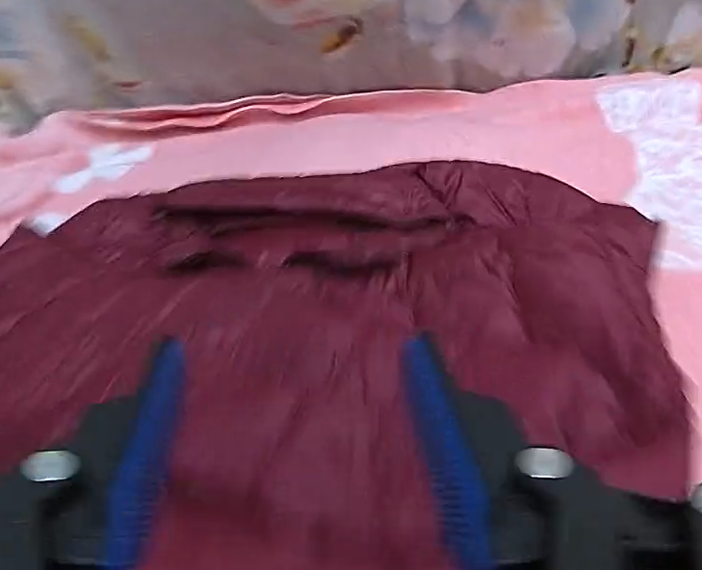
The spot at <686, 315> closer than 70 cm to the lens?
Yes
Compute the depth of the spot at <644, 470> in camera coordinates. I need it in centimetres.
23.7 cm or so.
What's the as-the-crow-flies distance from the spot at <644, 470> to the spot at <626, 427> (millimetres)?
Estimated: 25 mm.
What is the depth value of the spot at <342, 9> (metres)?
Estimated at 0.504 m.
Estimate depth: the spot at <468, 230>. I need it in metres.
Roughly 0.392 m from the viewpoint.
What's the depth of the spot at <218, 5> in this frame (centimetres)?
Around 51.6 cm.
